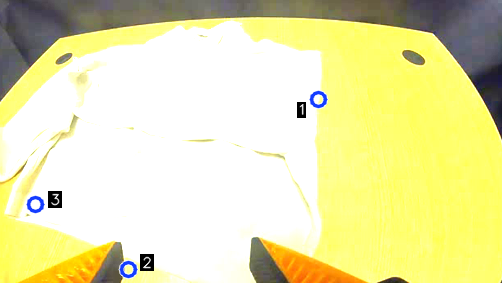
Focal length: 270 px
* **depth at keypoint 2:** 0.240 metres
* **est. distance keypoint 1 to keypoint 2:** 0.360 metres
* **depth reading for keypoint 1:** 0.383 metres
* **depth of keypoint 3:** 0.275 metres
